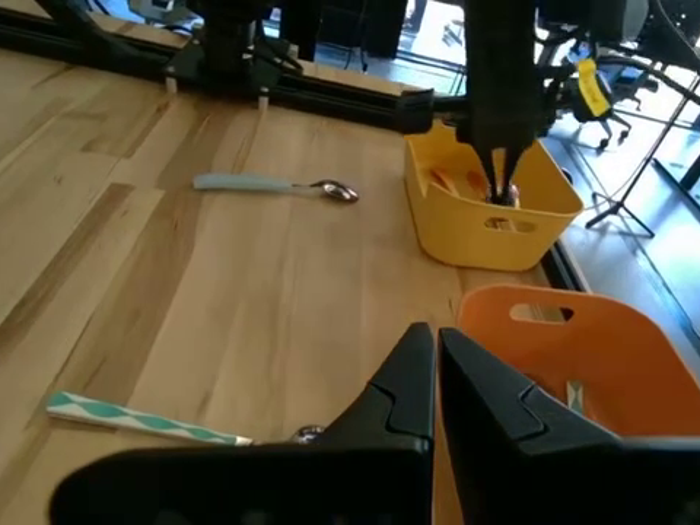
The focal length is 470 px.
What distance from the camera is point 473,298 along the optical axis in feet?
0.937

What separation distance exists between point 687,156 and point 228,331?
3741 mm

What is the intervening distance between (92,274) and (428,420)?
0.346 metres

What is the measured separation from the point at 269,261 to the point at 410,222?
0.155 m

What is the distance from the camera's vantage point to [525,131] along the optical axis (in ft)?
1.232

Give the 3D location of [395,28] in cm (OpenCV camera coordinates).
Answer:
(32.6, -163.6, 327.3)

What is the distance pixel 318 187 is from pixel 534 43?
0.241 m

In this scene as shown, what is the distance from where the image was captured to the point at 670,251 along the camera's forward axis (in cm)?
223.1

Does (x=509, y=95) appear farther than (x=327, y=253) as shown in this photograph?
No

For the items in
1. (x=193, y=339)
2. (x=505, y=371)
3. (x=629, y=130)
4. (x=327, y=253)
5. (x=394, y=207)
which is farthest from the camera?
(x=629, y=130)

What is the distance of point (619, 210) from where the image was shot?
2.430 meters

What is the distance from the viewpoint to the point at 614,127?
313.8 centimetres

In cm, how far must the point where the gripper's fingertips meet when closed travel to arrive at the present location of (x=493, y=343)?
22.7

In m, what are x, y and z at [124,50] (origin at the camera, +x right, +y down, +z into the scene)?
(-0.266, -0.253, 0.590)

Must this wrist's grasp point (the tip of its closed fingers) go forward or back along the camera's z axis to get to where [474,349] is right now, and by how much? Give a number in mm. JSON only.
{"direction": "back", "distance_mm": 19}

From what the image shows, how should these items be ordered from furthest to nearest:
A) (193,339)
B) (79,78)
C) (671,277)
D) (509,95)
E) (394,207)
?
(671,277) > (79,78) > (394,207) > (509,95) > (193,339)

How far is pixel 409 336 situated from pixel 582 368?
286 millimetres

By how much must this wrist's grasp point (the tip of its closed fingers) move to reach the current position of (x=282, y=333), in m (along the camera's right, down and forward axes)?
(-0.069, 0.031, 0.233)

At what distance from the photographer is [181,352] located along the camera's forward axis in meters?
0.315

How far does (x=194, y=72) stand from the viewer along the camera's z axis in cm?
58.5

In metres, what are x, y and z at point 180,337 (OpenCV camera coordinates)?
(-0.111, 0.049, 0.324)

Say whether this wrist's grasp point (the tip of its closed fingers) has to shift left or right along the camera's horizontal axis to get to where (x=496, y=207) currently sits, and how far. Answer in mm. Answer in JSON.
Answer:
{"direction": "right", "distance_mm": 98}

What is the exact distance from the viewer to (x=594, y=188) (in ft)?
8.506

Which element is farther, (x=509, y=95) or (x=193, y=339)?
(x=509, y=95)

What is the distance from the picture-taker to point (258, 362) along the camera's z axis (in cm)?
31.9

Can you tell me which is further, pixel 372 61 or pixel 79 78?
pixel 372 61

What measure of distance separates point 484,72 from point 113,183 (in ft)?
1.083
